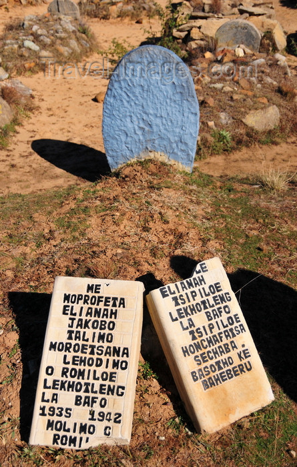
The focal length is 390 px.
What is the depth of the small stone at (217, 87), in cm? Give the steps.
Edge pixels: (209, 86), (223, 86)
Real size ≈ 33.9 cm
Apparent size = 223 − 209 = 14 px
Distance = focal length × real size / apparent size = 390 × 33.9 / 14 = 944.4 cm
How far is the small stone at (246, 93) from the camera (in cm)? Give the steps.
Edge pixels: (239, 90), (253, 94)
Real size ≈ 34.5 cm
Apparent size = √((253 − 239)² + (94 − 90)²) = 15 px
Distance = focal length × real size / apparent size = 390 × 34.5 / 15 = 897.0 cm
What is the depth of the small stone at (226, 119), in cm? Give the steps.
Edge pixels: (224, 112), (224, 125)
Real size ≈ 29.6 cm
Apparent size = 125 − 112 = 13 px
Distance = focal length × real size / apparent size = 390 × 29.6 / 13 = 888.0 cm
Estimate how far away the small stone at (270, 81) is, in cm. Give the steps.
Edge pixels: (263, 78), (278, 84)
Real size ≈ 40.9 cm
Apparent size = √((278 − 263)² + (84 − 78)²) = 16 px
Distance = focal length × real size / apparent size = 390 × 40.9 / 16 = 996.9 cm
